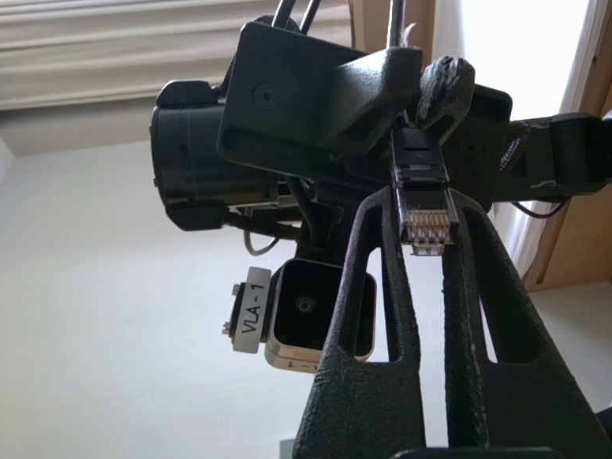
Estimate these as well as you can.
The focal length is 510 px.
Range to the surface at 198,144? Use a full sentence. The surface at 198,144 lies at roughly 27.0 cm from the camera.
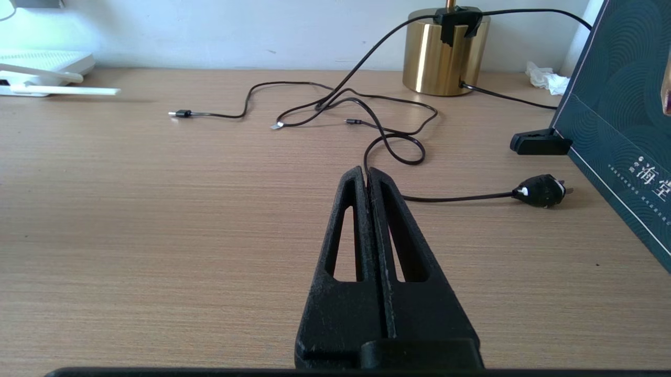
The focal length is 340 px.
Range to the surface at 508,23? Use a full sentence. The surface at 508,23 lies at roughly 57.5 cm from the camera.
